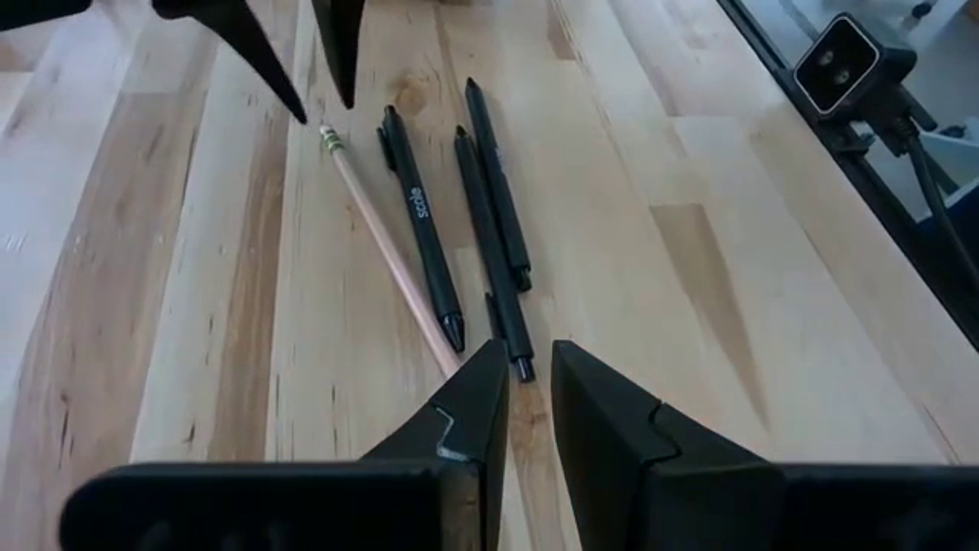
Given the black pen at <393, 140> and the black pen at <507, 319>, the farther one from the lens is the black pen at <393, 140>.
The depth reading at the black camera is 28 centimeters.
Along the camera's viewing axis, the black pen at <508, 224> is 23 centimeters out.
